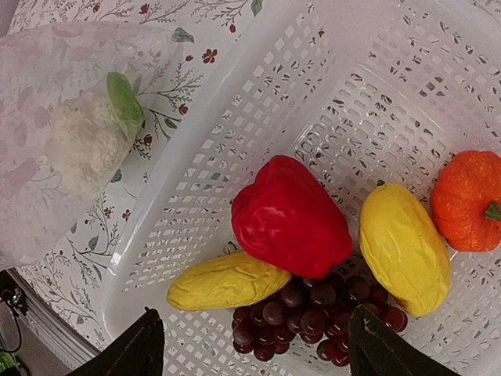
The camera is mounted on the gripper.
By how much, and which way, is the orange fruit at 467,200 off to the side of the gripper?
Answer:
14.7cm to the right.
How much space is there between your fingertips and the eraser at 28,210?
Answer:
Eraser not visible.
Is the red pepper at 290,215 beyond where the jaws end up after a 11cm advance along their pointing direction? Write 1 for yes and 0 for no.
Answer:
0
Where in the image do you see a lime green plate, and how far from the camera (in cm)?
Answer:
Not visible.
